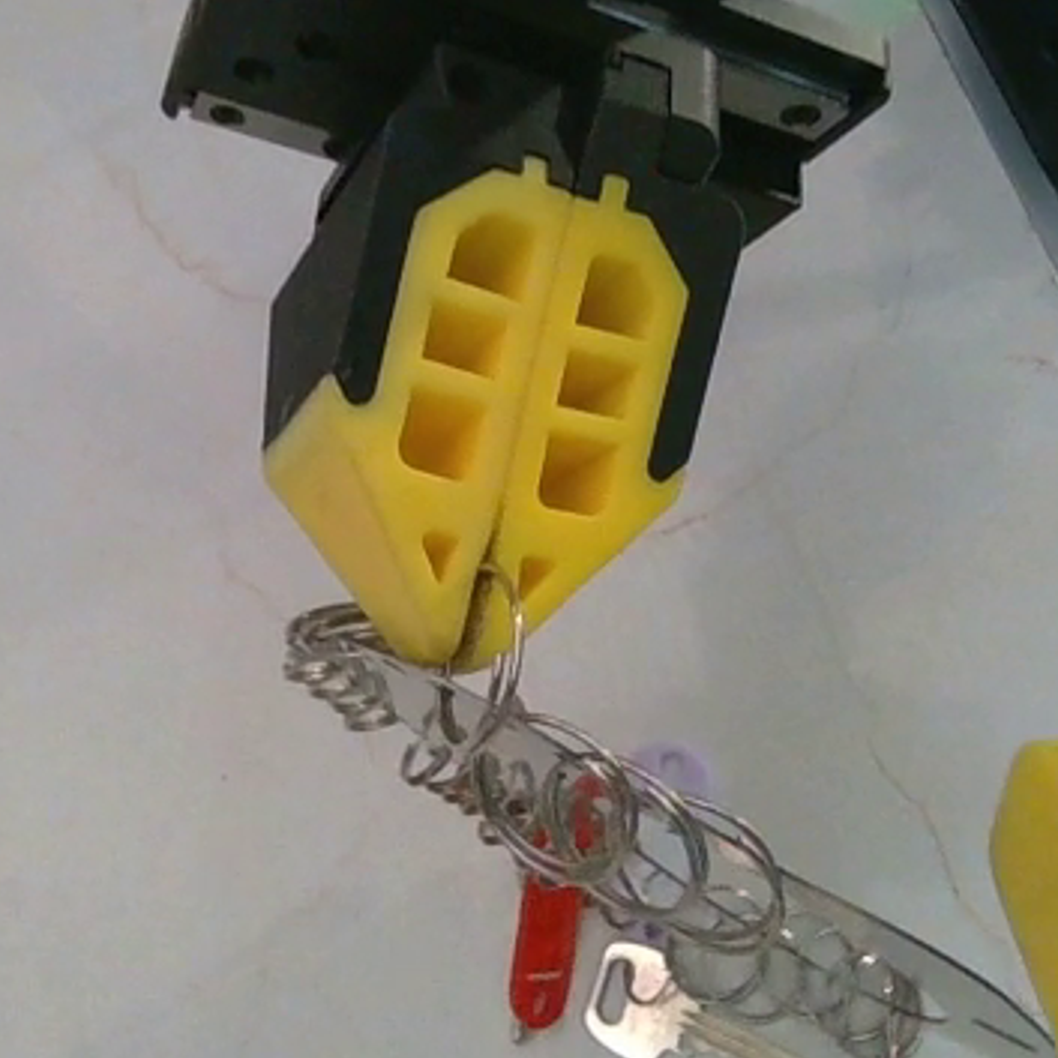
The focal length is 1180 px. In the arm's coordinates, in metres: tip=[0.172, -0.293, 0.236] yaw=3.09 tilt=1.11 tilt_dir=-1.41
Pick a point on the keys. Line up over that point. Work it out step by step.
Keys: pixel (540, 945)
Spot straight below the gripper: (799, 1054)
Gap right in the image ≈ -0.056 m
Gap up in the image ≈ 0.026 m
Image right, in the arm's axes = (cos(yaw), sin(yaw)) = (cos(3.09), sin(3.09)) = (-0.999, 0.052)
Image up, in the arm's axes = (-sin(yaw), cos(yaw)) = (-0.052, -0.999)
Move = gap right × image right + gap up × image up = -0.056 × (-0.999, 0.052) + 0.026 × (-0.052, -0.999) = (0.055, -0.029) m
New position = tip + move = (0.172, -0.293) + (0.055, -0.029) = (0.227, -0.322) m
Length of the move = √(0.055² + (-0.029)²) = 0.062 m
Lined up to begin with (within 0.02 m)? 0.062 ≥ 0.02, so no
